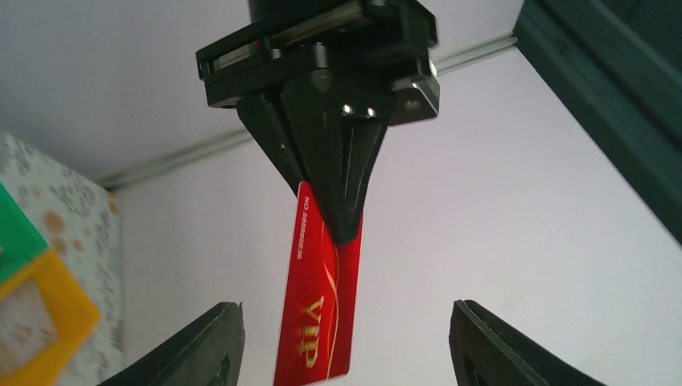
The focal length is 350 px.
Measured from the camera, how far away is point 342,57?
13.8 centimetres

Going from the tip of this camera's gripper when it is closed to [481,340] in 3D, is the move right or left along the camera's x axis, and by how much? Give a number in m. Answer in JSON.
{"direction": "right", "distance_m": 0.028}

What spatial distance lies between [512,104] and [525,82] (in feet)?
0.219

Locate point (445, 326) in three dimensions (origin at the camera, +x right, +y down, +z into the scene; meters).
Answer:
(0.165, 0.209, 0.549)

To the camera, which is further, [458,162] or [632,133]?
[632,133]

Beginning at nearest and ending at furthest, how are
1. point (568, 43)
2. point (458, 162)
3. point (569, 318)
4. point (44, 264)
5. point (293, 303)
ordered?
point (293, 303) → point (44, 264) → point (569, 318) → point (458, 162) → point (568, 43)

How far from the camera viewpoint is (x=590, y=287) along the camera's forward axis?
21.30 inches

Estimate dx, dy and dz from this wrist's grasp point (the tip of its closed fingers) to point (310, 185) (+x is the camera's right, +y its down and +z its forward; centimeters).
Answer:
(-1.6, -3.9, 5.7)

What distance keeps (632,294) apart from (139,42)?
0.847 metres

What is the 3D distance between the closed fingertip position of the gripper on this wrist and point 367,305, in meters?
0.508

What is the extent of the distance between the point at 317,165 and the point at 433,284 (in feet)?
1.615

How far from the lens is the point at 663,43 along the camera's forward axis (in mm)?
1963

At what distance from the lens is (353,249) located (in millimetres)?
164

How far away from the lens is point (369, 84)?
157 mm

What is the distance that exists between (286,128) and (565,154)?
66.5cm

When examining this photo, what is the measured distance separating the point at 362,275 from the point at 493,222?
250 millimetres

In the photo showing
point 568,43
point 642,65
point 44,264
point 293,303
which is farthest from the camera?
point 568,43

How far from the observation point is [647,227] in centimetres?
56.5

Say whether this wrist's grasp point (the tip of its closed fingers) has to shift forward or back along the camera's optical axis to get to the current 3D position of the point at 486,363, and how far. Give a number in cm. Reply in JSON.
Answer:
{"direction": "back", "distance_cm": 2.2}

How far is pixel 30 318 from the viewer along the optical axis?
1.383 ft

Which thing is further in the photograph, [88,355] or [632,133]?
[632,133]

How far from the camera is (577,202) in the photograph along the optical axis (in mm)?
601

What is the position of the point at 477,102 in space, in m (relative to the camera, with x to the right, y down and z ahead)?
(0.283, -0.197, 0.723)

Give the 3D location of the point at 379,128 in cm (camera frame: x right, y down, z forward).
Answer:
(1.8, -3.3, 17.0)

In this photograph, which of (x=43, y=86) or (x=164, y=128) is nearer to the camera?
(x=43, y=86)

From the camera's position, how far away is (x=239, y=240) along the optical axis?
664mm

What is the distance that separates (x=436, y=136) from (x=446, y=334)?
37.6 centimetres
